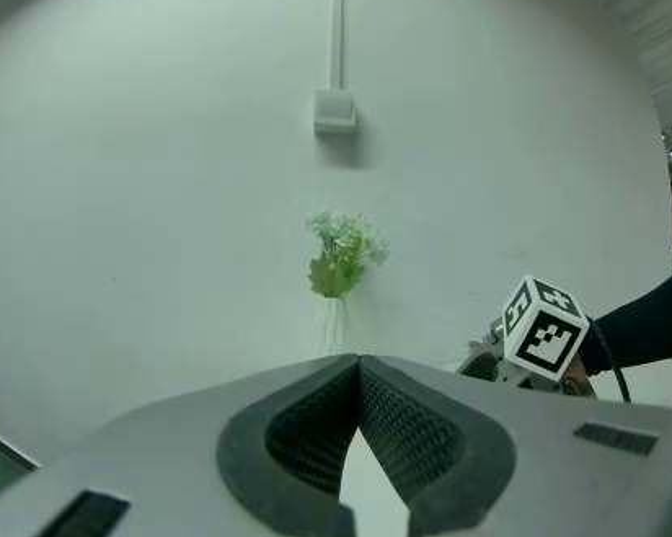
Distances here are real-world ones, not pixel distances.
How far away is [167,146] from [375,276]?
55.2 cm

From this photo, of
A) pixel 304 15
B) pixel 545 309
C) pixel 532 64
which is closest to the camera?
pixel 545 309

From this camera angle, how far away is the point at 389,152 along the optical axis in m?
0.495

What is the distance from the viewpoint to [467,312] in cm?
55.4

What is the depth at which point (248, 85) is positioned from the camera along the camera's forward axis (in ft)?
1.481

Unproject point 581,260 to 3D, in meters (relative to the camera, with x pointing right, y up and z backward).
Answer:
(0.781, 0.000, -0.578)

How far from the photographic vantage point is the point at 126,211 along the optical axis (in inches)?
18.34

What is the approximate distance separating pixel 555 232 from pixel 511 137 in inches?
12.09

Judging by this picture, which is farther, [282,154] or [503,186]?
[503,186]

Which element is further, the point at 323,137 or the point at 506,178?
the point at 506,178

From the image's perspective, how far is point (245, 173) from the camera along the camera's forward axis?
1.570ft

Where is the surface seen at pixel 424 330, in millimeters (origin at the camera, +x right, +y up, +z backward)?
(204, -148, -549)

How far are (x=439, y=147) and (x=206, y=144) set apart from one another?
0.530 metres

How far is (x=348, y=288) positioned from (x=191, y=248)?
0.342m

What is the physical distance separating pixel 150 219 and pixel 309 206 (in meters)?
0.357

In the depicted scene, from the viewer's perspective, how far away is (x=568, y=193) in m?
0.547

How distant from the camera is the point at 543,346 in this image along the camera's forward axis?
188mm

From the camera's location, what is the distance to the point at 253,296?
51.0 centimetres

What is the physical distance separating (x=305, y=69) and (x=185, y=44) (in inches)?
13.12

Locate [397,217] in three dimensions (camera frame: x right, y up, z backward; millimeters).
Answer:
(133, 109, -514)

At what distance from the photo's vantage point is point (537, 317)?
0.189 meters

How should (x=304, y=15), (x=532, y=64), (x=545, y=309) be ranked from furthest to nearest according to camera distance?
(x=532, y=64), (x=304, y=15), (x=545, y=309)

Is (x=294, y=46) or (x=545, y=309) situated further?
(x=294, y=46)
